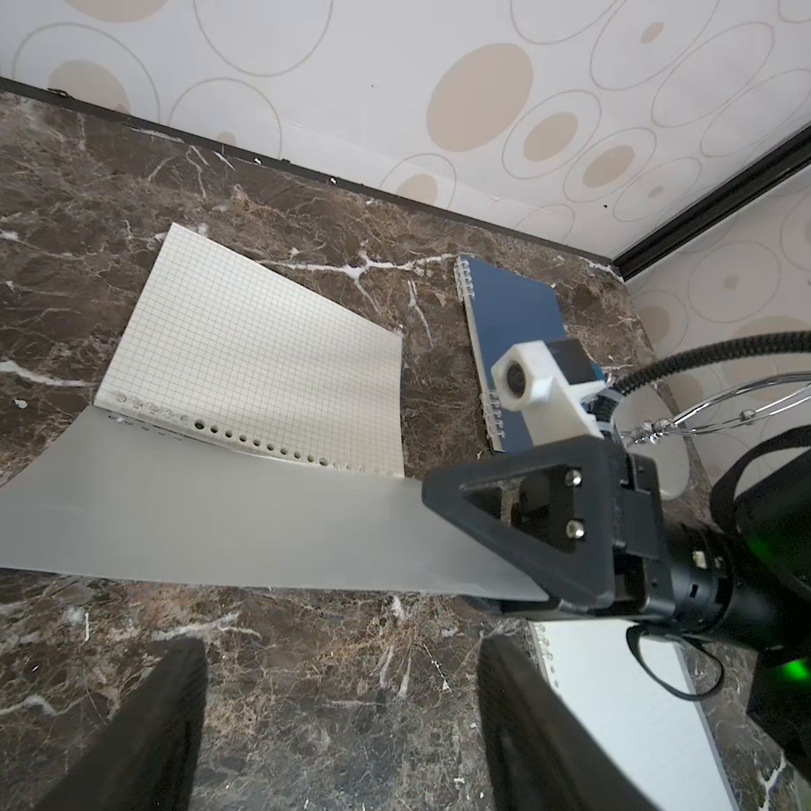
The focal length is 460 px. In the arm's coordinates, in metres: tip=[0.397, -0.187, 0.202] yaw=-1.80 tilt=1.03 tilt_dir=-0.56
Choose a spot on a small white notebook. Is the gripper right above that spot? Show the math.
Small white notebook: pixel (247, 364)
Where the gripper would land: (172, 658)
Gap right in the picture ≈ 0.024 m
Gap up in the picture ≈ 0.176 m
Picture right, in the arm's axes = (cos(yaw), sin(yaw)) = (cos(-1.80), sin(-1.80)) = (-0.227, -0.974)
Picture up, in the arm's axes = (-sin(yaw), cos(yaw)) = (0.974, -0.227)
Move = gap right * picture right + gap up * picture up = 0.024 * (-0.227, -0.974) + 0.176 * (0.974, -0.227) = (0.166, -0.063) m
New position = tip + move = (0.397, -0.187) + (0.166, -0.063) = (0.563, -0.250) m
Distance to move = sqrt(0.166^2 + (-0.063)^2) = 0.178 m
Lined up (within 0.02 m)? 0.178 >= 0.02, so no
